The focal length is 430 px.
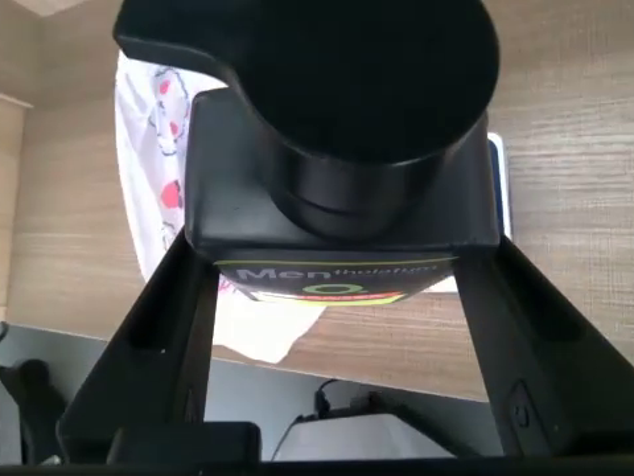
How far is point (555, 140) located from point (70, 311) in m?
0.594

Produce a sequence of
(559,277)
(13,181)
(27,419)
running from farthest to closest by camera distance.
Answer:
(27,419) → (13,181) → (559,277)

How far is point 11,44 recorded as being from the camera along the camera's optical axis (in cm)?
60.9

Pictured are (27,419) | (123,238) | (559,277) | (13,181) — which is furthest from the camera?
(27,419)

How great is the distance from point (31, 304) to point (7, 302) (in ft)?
0.206

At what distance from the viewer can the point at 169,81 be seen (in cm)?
43.3

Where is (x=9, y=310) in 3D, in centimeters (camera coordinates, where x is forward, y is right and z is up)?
(62.4, -46.6, -10.9)

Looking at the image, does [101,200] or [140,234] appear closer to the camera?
[140,234]

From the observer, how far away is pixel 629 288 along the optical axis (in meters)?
0.320

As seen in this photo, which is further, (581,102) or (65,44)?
(65,44)

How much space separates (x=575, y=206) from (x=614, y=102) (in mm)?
85

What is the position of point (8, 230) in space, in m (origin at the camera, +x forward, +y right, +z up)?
(0.632, -0.474, 0.011)

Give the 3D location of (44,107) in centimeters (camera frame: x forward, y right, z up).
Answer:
(63.3, -41.8, 20.0)

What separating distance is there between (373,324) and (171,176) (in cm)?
25.3

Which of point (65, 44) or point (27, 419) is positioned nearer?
point (65, 44)

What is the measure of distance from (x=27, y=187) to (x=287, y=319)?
0.518 meters

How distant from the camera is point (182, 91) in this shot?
454mm

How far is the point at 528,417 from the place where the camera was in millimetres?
81

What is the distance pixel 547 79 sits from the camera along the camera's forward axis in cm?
35.6

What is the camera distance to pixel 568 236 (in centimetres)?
33.9

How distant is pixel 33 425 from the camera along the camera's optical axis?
1422 millimetres

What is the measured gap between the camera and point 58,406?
1.563 m

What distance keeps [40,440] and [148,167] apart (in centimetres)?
147.9
